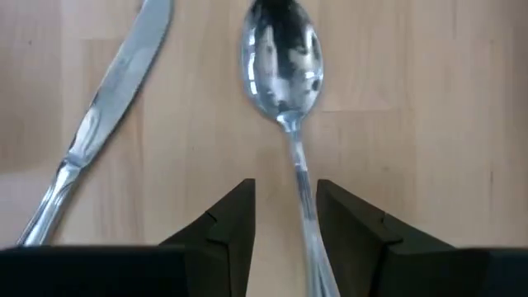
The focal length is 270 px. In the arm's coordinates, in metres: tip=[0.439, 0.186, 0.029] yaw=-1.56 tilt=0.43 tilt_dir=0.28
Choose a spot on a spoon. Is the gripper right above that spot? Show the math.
Spoon: at (281, 49)
Spot straight below the gripper: (289, 187)
Error right in the picture ≈ -0.004 m
Error up in the picture ≈ 0.069 m
Picture right, in the arm's axes = (cos(yaw), sin(yaw)) = (cos(-1.56), sin(-1.56)) = (0.011, -1.000)
Picture up, in the arm's axes = (-sin(yaw), cos(yaw)) = (1.000, 0.011)
Move = error right × picture right + error up × picture up = -0.004 × (0.011, -1.000) + 0.069 × (1.000, 0.011) = (0.069, 0.005) m
Goal = tip + move = (0.439, 0.186) + (0.069, 0.005) = (0.508, 0.191) m
Distance to move = √(0.069² + 0.005²) = 0.069 m
Lined up (within 0.02 m)? 0.069 ≥ 0.02, so no
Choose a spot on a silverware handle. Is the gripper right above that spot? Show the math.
Silverware handle: at (41, 227)
Spot straight below the gripper: (289, 187)
Error right in the picture ≈ -0.137 m
Error up in the picture ≈ -0.025 m
Picture right, in the arm's axes = (cos(yaw), sin(yaw)) = (cos(-1.56), sin(-1.56)) = (0.011, -1.000)
Picture up, in the arm's axes = (-sin(yaw), cos(yaw)) = (1.000, 0.011)
Move = error right × picture right + error up × picture up = -0.137 × (0.011, -1.000) + (-0.025) × (1.000, 0.011) = (-0.027, 0.137) m
Goal = tip + move = (0.439, 0.186) + (-0.027, 0.137) = (0.412, 0.323) m
Distance to move = √((-0.027)² + 0.137²) = 0.140 m
Lined up (within 0.02 m)? 0.140 ≥ 0.02, so no
